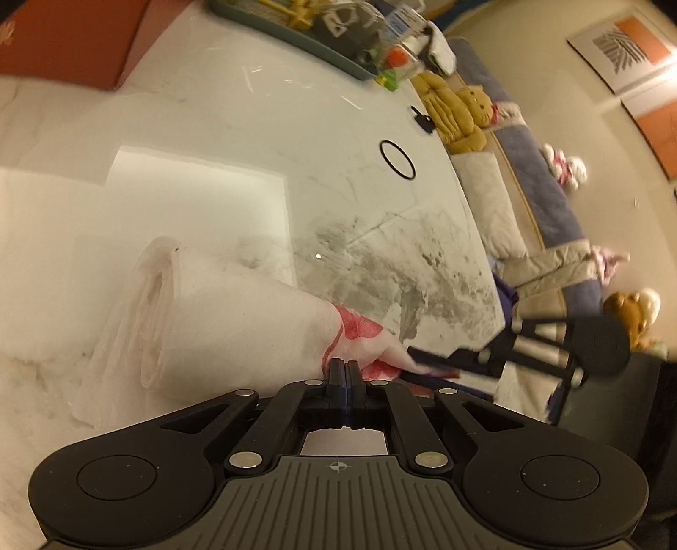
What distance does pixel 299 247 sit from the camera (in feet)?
0.612

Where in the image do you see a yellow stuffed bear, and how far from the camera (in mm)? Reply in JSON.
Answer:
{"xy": [457, 114], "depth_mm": 1268}

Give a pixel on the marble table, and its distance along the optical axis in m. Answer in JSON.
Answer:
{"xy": [338, 126], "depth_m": 0.264}

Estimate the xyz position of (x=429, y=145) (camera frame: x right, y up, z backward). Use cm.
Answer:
(13.2, 21.6, -41.1)

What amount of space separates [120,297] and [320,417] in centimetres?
9.5

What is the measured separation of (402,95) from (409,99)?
0.82 inches

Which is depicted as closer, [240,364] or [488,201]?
[240,364]

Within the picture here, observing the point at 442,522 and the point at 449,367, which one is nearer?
the point at 442,522

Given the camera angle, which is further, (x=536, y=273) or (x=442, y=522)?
(x=536, y=273)

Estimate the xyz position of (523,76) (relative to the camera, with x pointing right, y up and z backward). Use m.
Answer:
(1.117, 1.320, -1.334)

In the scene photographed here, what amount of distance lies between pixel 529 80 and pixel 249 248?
6.813 ft

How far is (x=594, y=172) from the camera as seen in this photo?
1145mm

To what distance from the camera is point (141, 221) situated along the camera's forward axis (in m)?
0.126

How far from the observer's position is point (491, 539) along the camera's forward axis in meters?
0.036

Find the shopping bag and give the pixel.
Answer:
[237,321]

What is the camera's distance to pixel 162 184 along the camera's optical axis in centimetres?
13.8

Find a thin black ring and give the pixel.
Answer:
[397, 160]

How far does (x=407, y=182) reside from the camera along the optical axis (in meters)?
0.313

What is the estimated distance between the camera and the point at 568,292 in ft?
3.491

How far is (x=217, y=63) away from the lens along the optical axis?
188mm

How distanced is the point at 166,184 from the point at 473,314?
30.6cm
